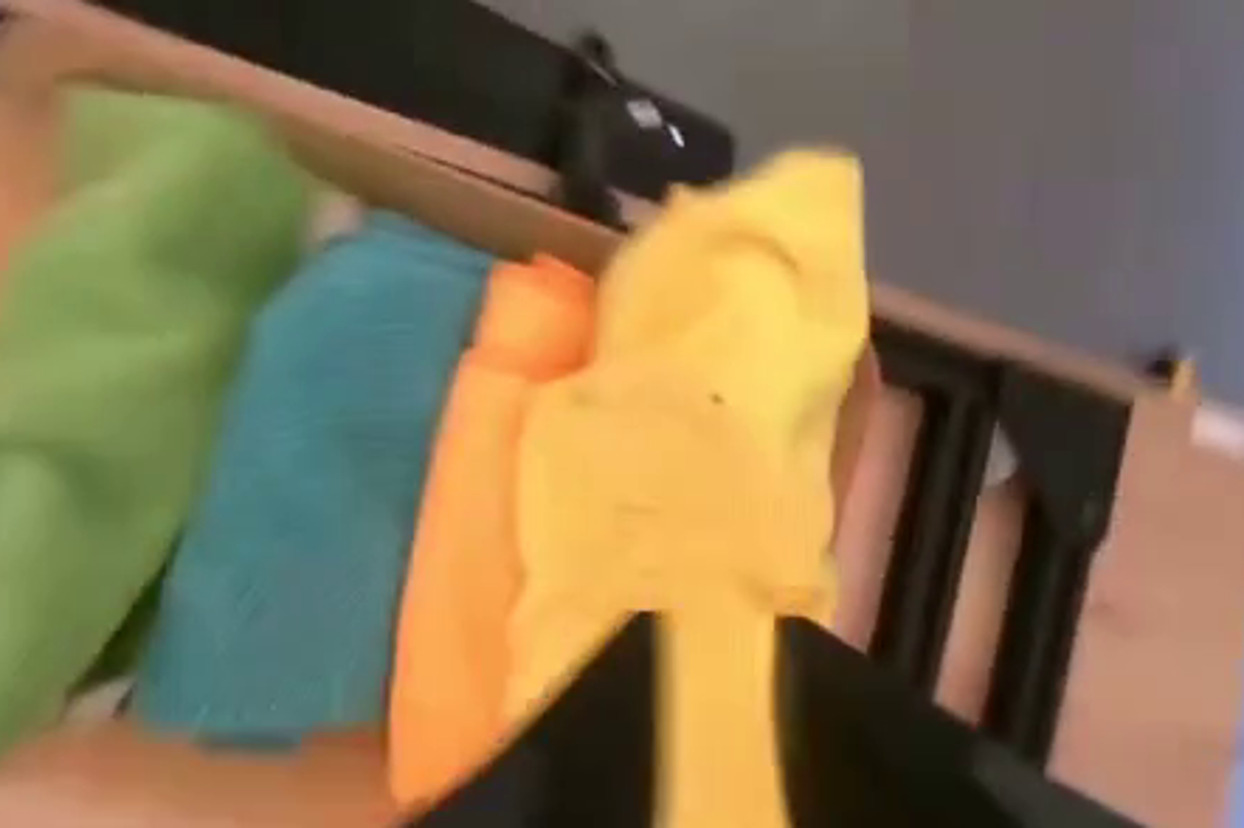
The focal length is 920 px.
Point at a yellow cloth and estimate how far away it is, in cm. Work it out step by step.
Position in the image: (674, 505)
Opposite edges: (519, 492), (829, 529)
Span in the image = √((829 - 519)² + (529 - 492)²) = 312 px
Physical span ≈ 8.7 cm
Distance = focal length × physical span / span in the image = 920 × 8.7 / 312 = 25.7 cm
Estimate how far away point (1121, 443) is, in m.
0.35
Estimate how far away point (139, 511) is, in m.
0.24
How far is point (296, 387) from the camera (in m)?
0.26
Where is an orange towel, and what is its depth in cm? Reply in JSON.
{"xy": [448, 713], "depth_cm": 26.7}
